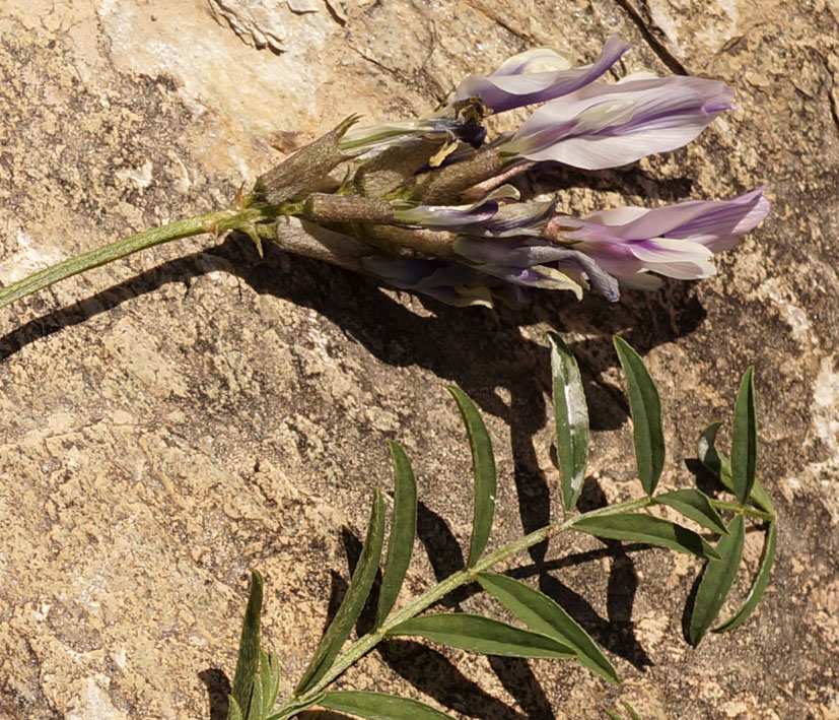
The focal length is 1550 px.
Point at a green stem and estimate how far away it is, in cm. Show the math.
Location: (439, 595)
Opposite edges: (278, 714), (646, 498)
Size in the image = sqrt((646 - 278)**2 + (714 - 498)**2) = 427 px
True size ~ 2.8 cm
Distance from the camera = focal length * true size / size in the image = 1550 * 2.8 / 427 = 10.2 cm
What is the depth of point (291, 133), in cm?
10.8
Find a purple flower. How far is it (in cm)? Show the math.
Location: (620, 121)
Opposite edges: (500, 147), (731, 96)
Size in the image = sqrt((731 - 500)**2 + (147 - 96)**2) = 237 px
True size ~ 1.5 cm
Distance from the camera = focal length * true size / size in the image = 1550 * 1.5 / 237 = 9.8 cm
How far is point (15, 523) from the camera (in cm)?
9.7
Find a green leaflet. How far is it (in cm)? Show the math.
Location: (349, 600)
Opposite edges: (300, 694), (379, 493)
Size in the image = sqrt((379 - 300)**2 + (694 - 493)**2) = 216 px
True size ~ 1.3 cm
Distance from the camera = focal length * true size / size in the image = 1550 * 1.3 / 216 = 9.3 cm
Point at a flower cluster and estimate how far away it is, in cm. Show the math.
Location: (472, 204)
Opposite edges: (249, 204), (760, 188)
Size in the image = sqrt((760 - 249)**2 + (204 - 188)**2) = 511 px
True size ~ 3.3 cm
Distance from the camera = focal length * true size / size in the image = 1550 * 3.3 / 511 = 10.0 cm
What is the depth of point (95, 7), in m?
0.10
